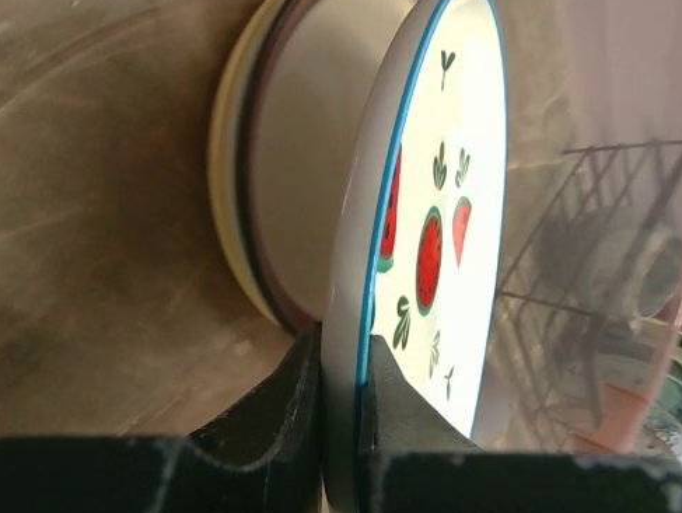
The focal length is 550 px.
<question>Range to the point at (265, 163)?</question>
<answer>Estimated at 226 millimeters.</answer>
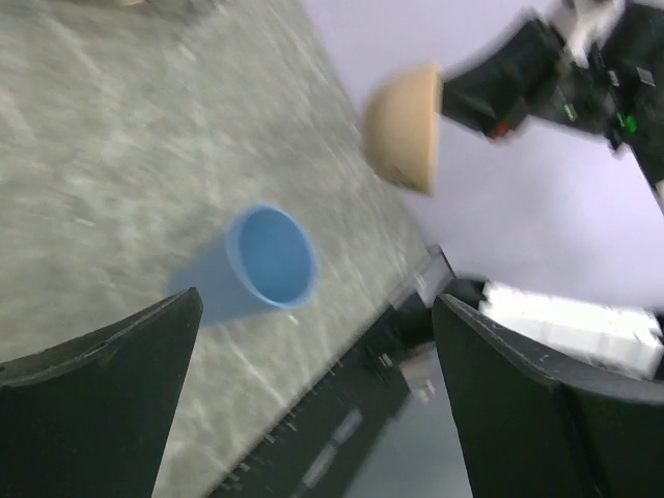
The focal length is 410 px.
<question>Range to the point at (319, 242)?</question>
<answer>Estimated at 577 millimeters.</answer>
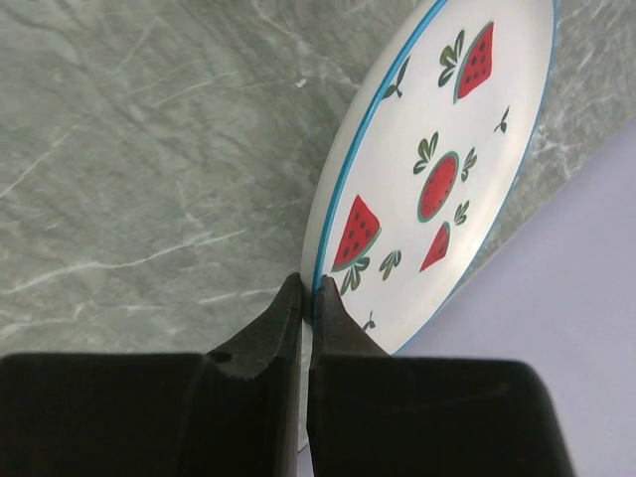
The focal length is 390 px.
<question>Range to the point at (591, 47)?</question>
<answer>Estimated at 356 millimeters.</answer>
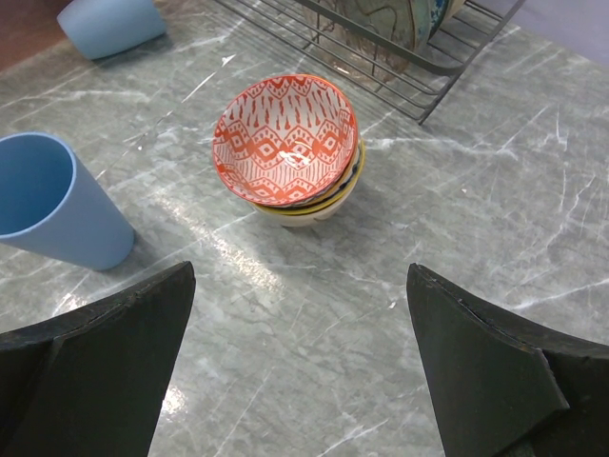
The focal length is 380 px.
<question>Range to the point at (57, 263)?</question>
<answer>Estimated at 377 millimeters.</answer>
